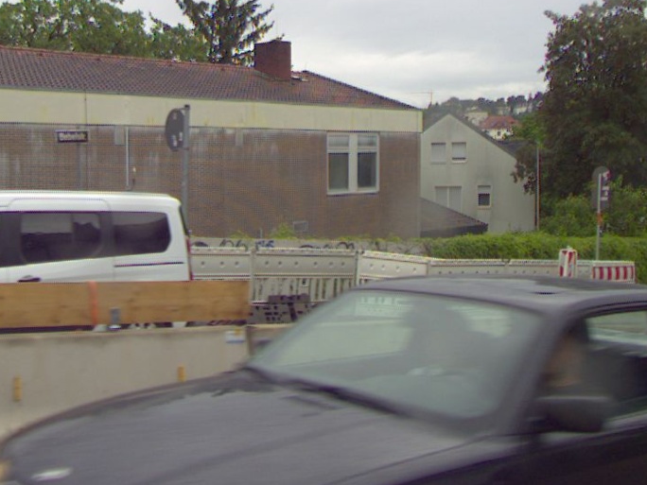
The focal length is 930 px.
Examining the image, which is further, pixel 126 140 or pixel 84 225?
pixel 126 140

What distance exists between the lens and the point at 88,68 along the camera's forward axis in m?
27.7

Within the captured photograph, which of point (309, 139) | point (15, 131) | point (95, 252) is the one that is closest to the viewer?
point (95, 252)

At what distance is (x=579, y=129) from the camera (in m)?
55.8

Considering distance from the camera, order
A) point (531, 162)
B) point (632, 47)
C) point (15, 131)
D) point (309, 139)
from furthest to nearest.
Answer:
point (531, 162)
point (632, 47)
point (309, 139)
point (15, 131)

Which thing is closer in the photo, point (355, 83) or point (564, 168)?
point (355, 83)

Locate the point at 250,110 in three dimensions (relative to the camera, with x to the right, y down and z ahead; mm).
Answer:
(-2351, -4034, 29587)

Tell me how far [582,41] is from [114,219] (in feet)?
170

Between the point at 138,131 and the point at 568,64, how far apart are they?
4054cm

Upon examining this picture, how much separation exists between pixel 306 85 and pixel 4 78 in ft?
51.1

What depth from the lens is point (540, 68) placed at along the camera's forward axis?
196ft

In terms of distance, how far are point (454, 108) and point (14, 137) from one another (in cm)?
4352

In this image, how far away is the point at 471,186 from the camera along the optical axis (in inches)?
2468

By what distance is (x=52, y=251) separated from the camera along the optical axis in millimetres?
8915

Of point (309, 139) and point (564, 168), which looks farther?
point (564, 168)

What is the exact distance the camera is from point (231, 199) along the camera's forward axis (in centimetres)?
2915

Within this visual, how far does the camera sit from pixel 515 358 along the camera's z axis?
534 cm

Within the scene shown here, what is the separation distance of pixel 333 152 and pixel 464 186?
29489 millimetres

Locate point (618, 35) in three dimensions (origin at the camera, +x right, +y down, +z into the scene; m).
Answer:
(15.67, -10.90, 55.01)

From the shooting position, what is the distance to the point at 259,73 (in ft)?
118

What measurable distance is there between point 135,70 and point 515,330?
84.4ft

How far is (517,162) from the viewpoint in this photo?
5808 cm

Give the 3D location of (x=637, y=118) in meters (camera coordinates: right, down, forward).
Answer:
(17.95, -7.04, 59.28)
